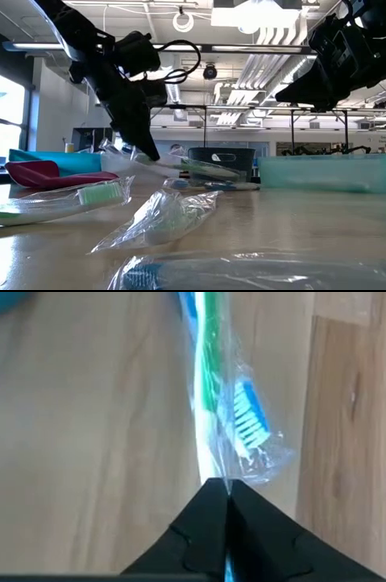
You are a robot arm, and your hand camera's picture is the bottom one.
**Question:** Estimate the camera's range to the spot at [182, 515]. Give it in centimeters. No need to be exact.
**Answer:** Roughly 8 cm.

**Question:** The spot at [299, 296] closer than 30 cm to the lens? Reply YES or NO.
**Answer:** YES

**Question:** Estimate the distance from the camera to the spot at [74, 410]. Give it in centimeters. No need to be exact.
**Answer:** 16 cm or so.

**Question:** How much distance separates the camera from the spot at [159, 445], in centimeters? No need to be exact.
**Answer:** 16 cm.

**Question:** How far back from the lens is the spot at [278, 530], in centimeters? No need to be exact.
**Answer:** 7 cm or so.

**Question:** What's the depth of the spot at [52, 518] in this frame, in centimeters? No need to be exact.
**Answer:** Somewhere near 15 cm.

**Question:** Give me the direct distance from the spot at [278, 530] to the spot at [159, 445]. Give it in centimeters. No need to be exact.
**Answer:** approx 9 cm

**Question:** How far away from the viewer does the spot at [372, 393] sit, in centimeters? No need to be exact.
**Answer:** 18 cm, roughly.

